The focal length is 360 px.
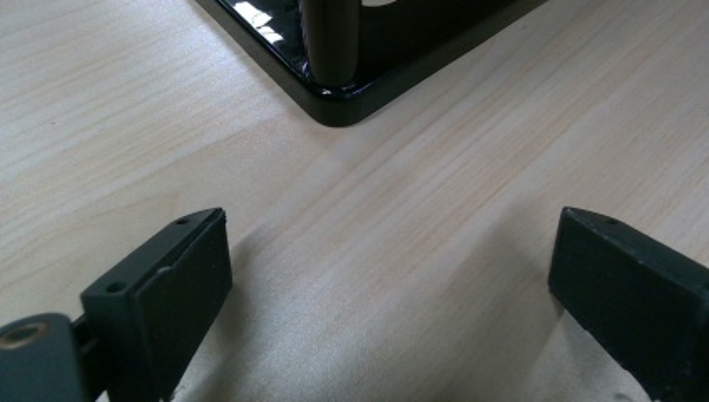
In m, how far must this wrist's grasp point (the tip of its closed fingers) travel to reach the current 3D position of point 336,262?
0.021

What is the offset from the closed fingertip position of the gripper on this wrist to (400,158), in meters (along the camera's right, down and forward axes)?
(0.005, -0.021, 0.004)

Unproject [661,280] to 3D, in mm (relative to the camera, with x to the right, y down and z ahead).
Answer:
(51, 13, 60)

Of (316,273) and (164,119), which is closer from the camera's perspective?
(316,273)

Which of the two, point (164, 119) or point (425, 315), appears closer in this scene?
point (425, 315)

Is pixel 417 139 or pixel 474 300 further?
pixel 417 139

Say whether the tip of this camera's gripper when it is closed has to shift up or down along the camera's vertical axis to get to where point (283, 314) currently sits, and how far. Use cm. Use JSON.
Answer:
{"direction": "down", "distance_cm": 2.2}

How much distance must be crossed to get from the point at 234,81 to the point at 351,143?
0.169ft

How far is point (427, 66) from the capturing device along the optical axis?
12.8cm

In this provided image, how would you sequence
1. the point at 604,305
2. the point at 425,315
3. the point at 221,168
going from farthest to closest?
the point at 221,168 > the point at 425,315 > the point at 604,305

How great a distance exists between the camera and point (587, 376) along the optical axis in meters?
0.089

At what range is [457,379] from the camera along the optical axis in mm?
89

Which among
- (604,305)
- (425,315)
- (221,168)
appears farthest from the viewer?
(221,168)

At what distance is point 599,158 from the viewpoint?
11.8cm

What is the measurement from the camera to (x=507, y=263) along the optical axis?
102 millimetres

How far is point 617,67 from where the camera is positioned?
0.451 feet

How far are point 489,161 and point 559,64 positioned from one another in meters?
0.056

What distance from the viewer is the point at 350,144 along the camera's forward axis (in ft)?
0.395

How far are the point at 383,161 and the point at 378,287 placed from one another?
0.041 metres

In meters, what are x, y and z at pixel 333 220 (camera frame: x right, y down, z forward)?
(-0.006, 0.006, 0.108)

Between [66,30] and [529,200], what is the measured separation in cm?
18.6

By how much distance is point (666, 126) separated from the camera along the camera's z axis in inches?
4.91

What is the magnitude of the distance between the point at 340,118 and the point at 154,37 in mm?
88

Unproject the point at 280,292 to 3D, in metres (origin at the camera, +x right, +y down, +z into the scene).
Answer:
(-0.020, 0.025, 0.098)

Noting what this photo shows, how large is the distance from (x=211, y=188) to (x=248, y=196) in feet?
0.040

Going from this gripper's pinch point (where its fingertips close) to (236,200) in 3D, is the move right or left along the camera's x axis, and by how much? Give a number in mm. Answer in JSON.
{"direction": "left", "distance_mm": 46}

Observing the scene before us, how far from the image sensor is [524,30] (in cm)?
14.6
